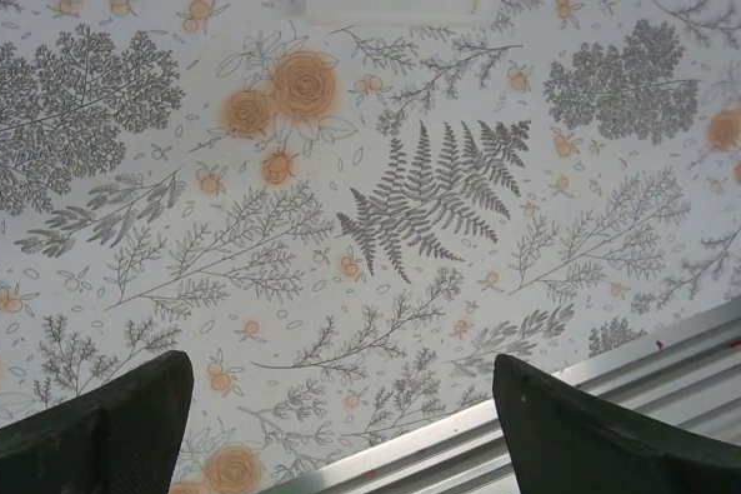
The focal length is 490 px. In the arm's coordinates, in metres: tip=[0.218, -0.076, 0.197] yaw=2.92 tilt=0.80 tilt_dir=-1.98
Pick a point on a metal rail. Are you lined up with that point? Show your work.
Metal rail: pixel (447, 469)
Where the gripper would land if lowered straight down: (291, 304)
Gap right in the picture ~ 0.119 m
Gap up in the picture ~ -0.131 m
Picture right, in the arm's axes = (cos(yaw), sin(yaw)) = (cos(2.92), sin(2.92)) = (-0.976, 0.220)
Picture up, in the arm's axes = (-sin(yaw), cos(yaw)) = (-0.220, -0.976)
Move = gap right * picture right + gap up * picture up = 0.119 * (-0.976, 0.220) + (-0.131) * (-0.220, -0.976) = (-0.087, 0.154) m
Goal = tip + move = (0.218, -0.076) + (-0.087, 0.154) = (0.131, 0.078) m
Distance to move = sqrt((-0.087)**2 + 0.154**2) = 0.177 m
Lined up (within 0.02 m)? 0.177 >= 0.02, so no
